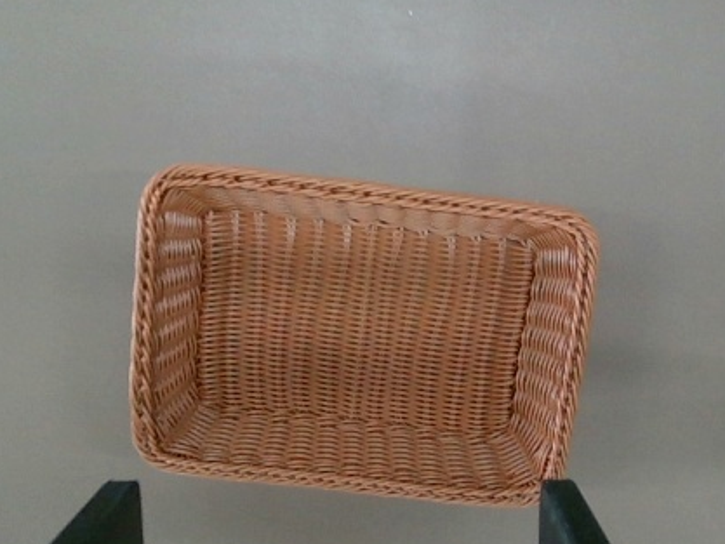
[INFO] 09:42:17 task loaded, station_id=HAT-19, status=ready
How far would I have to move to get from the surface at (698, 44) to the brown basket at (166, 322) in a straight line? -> Around 0.480 metres.
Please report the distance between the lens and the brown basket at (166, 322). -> Around 0.538 metres.
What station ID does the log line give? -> The station ID in the log line is HAT-19.
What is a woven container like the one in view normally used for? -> Holding or storing items
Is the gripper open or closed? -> The gripper is open, with its two fingers well apart.
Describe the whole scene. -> A rectangular, orange-brown woven basket with a braided rim sits on a plain grey surface, seen from above. The basket is empty and turned slightly at an angle. Two dark gripper fingers show at the bottom edge of the photo.
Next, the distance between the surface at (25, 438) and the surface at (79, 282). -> Around 0.153 metres.
